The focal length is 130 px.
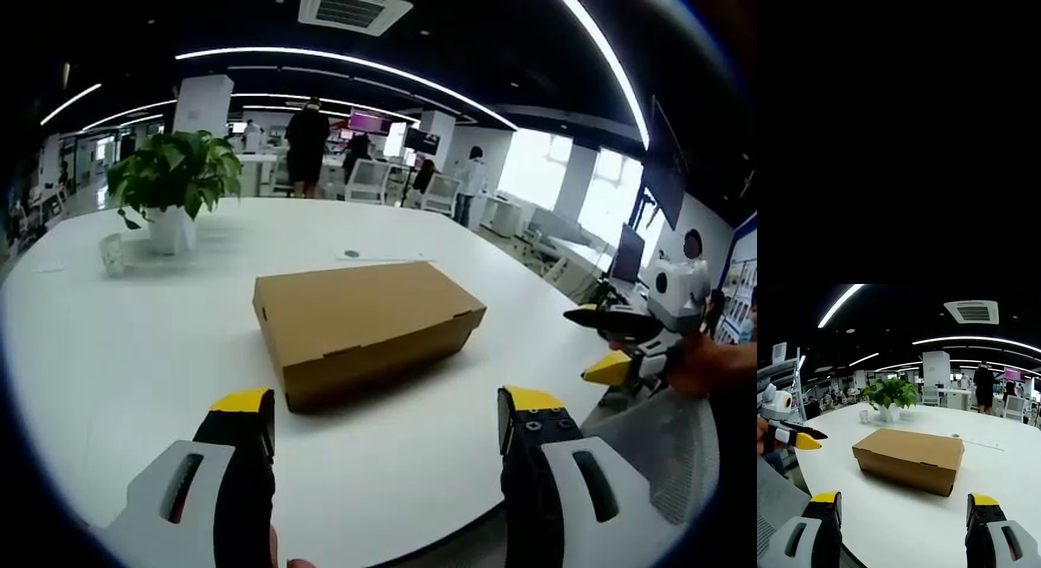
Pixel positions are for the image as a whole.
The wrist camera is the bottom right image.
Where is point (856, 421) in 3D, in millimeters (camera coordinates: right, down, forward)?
(-340, -43, 956)

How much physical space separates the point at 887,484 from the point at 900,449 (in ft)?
0.353

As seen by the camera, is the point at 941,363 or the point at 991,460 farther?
the point at 941,363

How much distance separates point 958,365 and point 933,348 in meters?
1.697

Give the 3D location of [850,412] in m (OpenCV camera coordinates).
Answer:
(-0.542, -0.154, 1.316)

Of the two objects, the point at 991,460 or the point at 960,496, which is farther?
the point at 991,460

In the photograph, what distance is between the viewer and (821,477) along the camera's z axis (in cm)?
34.6

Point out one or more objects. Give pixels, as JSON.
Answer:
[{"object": "mesh office chair", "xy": [758, 509]}]

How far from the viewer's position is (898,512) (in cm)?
23.0

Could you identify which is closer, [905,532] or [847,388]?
[905,532]

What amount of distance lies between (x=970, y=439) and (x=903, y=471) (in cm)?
39.7

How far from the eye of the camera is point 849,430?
2.519ft

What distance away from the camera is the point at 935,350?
15.613 feet

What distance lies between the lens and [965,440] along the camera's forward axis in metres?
0.514

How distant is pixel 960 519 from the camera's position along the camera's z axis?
18.6cm

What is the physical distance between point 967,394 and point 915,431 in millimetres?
3046

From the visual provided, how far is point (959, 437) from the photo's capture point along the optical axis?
1.795 feet

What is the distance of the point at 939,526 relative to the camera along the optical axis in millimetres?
181
